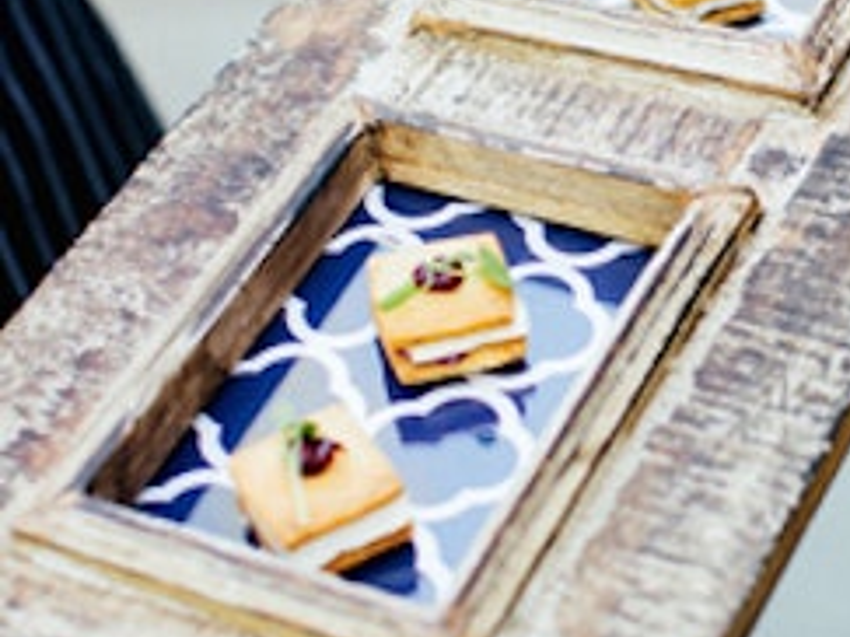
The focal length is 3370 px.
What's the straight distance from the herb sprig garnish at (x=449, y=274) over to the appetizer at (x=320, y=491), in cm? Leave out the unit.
7.4
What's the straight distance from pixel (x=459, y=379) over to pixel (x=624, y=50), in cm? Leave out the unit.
10.5
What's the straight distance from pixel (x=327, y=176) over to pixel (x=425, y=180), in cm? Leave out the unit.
3.3
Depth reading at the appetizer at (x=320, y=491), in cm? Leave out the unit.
79.2
